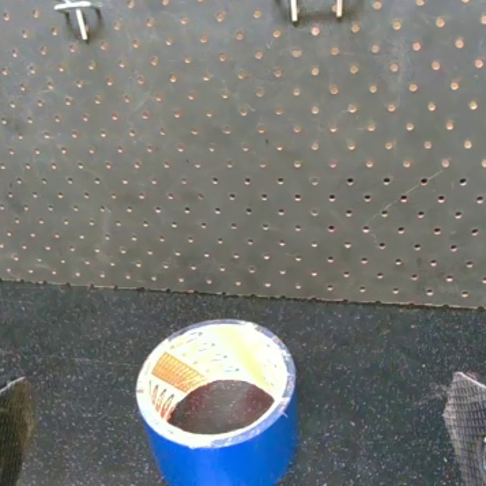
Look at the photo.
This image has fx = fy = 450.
1. Does the end effector need a leftward or rightward shift to align with the pegboard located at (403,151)?
right
2. How far off is the blue tape roll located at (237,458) from the hand's fingertips? I need it in centimetres. Roughly is fine.
13
3. Distance the end effector must still advance to come level with the pegboard? I need it in centimetres. Roughly is fine.
24
